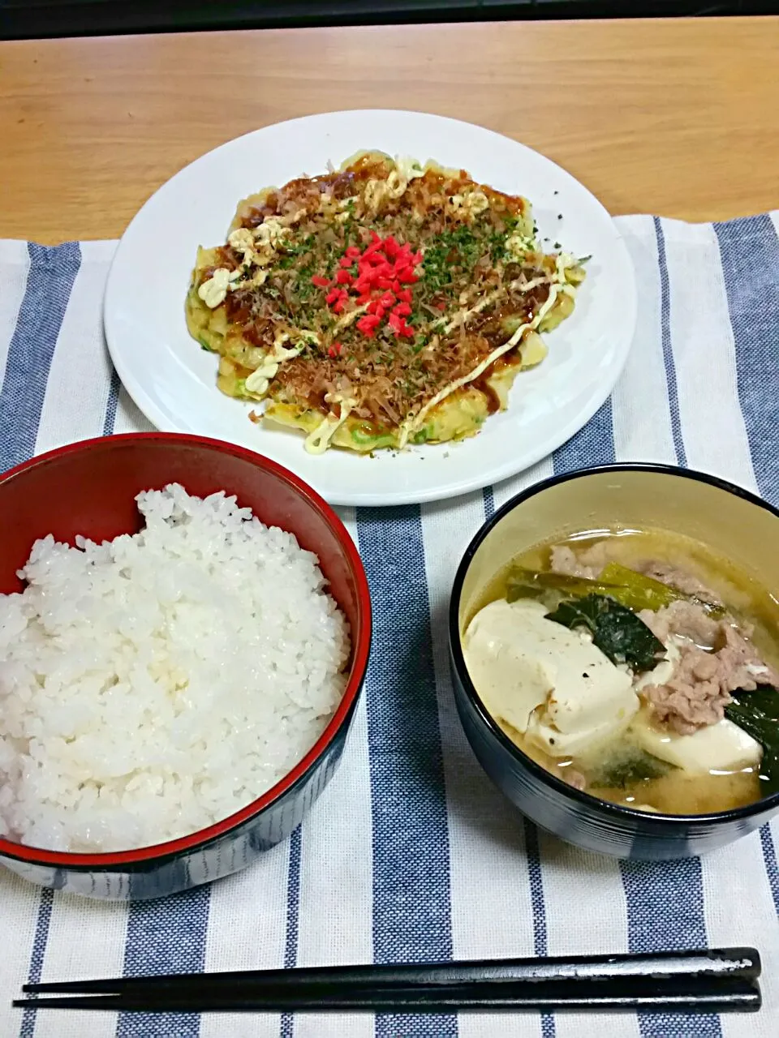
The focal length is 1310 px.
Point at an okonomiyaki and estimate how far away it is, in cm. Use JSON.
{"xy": [379, 302], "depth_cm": 58.9}
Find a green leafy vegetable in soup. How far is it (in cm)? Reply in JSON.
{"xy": [612, 630], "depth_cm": 42.8}
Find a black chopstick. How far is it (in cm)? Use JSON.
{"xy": [440, 1000], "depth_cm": 40.7}
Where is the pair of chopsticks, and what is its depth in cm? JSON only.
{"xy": [440, 984], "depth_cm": 41.0}
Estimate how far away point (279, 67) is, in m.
0.722
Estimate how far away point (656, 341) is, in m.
0.598
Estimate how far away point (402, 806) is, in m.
0.458
